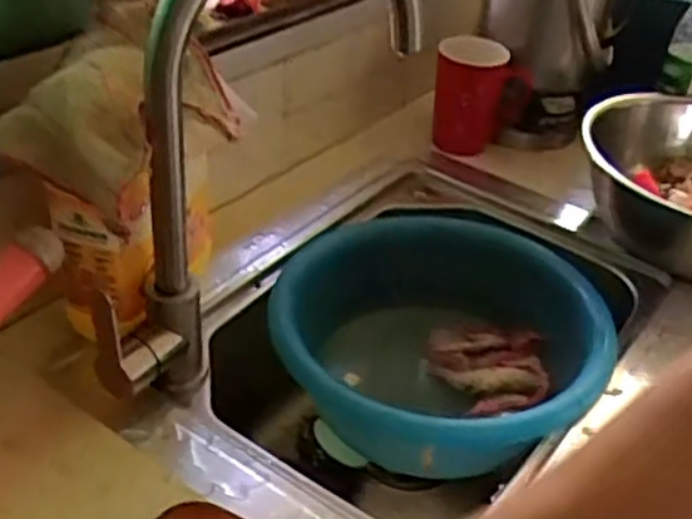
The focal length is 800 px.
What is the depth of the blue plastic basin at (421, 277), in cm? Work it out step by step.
Endpoints: (269, 336), (617, 336)
Actual size ≈ 34.3 cm
Size in pixels = 617 - 269 = 348 px
Depth = focal length * actual size / size in pixels = 800 * 34.3 / 348 = 78.9 cm
